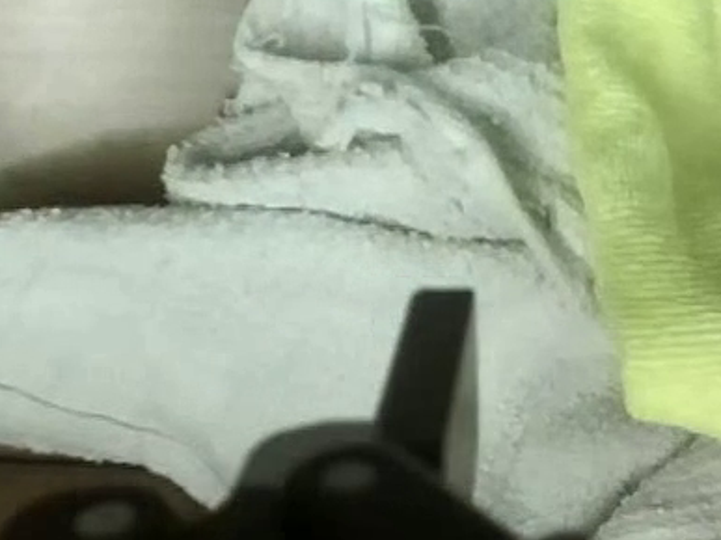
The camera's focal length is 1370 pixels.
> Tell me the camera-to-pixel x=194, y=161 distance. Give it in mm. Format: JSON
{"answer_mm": 325}
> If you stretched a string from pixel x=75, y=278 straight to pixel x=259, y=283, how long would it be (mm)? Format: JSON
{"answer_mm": 44}
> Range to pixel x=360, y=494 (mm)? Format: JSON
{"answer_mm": 115}
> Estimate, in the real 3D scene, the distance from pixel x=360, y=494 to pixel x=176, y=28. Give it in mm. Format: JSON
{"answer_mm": 240}
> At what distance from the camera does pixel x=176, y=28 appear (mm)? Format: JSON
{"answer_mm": 338}
